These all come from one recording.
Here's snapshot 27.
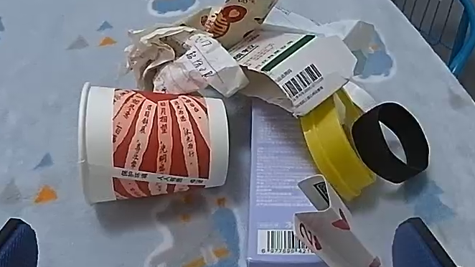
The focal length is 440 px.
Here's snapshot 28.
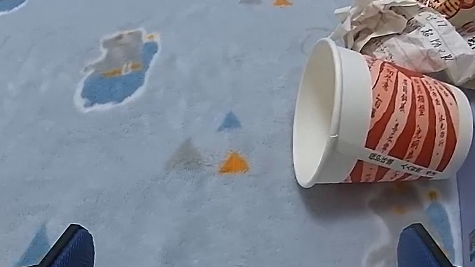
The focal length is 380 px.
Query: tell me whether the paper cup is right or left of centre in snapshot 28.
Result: right
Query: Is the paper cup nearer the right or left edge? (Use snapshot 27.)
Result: left
